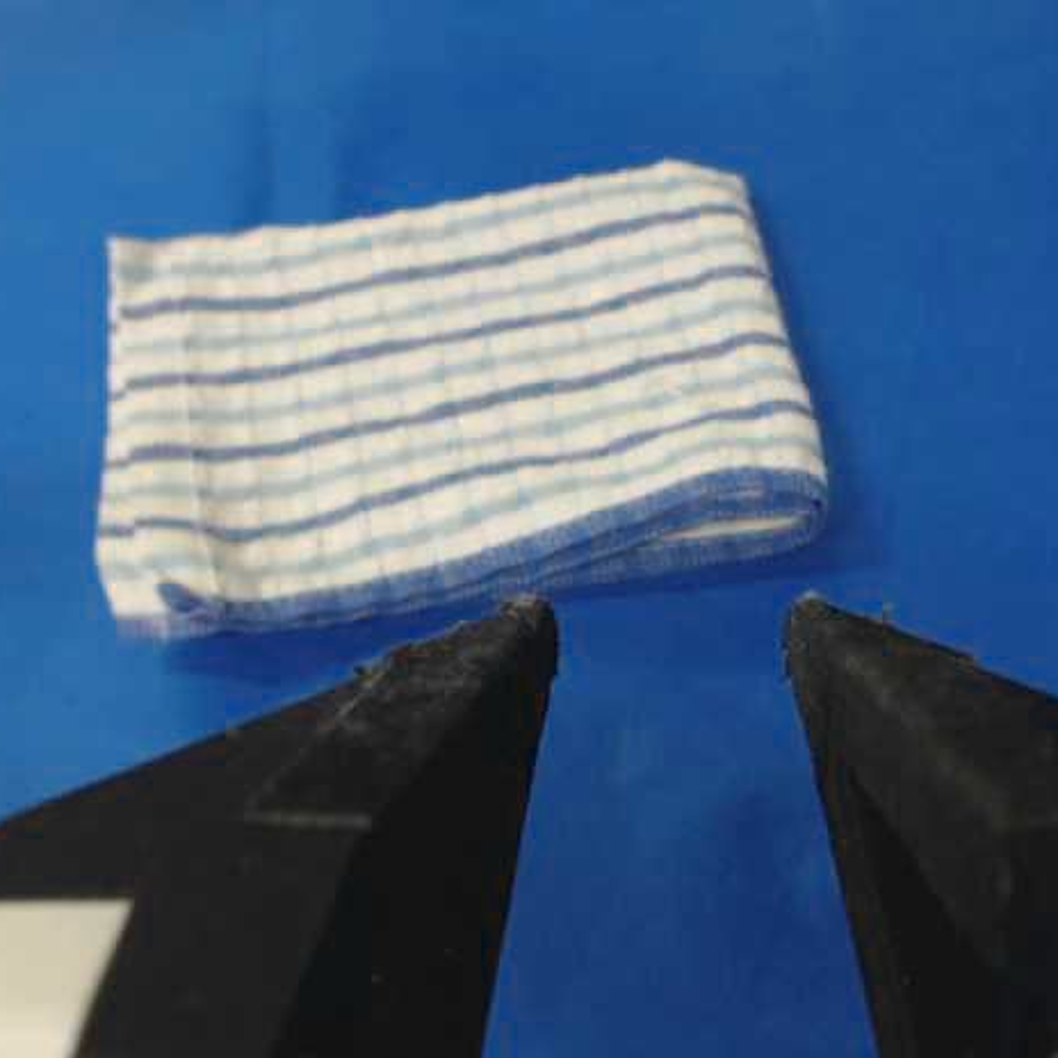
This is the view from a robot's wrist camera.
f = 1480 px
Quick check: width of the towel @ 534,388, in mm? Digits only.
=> 182
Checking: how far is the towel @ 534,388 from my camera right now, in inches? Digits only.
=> 15.6
